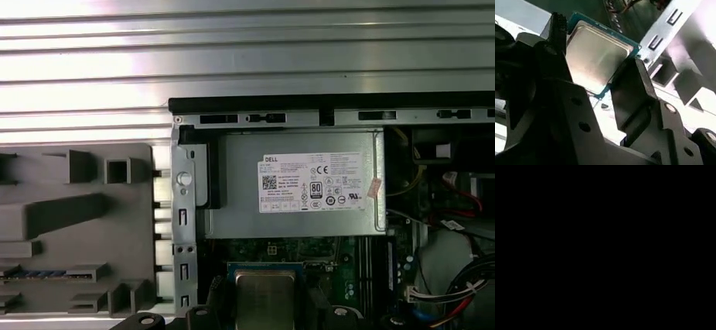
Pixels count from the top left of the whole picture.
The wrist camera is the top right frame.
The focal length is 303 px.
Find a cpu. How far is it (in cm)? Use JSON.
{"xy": [590, 54], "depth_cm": 15.0}
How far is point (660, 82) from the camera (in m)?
0.389
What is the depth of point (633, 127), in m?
0.132
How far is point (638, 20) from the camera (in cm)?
28.3
